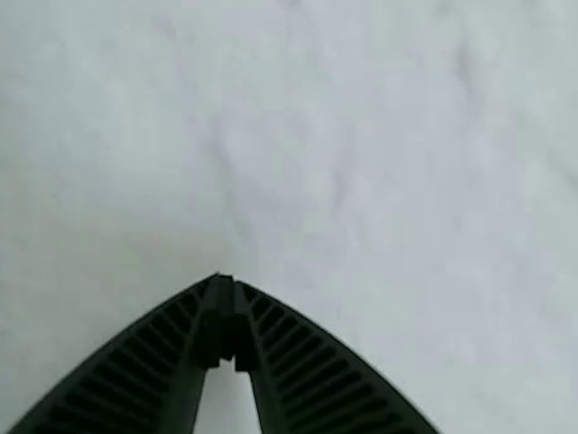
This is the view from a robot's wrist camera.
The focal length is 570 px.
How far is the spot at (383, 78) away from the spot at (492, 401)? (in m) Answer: 0.078
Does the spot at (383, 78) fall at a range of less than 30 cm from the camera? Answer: yes
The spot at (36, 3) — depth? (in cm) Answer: 13.5
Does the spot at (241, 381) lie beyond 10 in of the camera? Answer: no
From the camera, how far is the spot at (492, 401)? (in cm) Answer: 13.4
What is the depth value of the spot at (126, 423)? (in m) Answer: 0.086
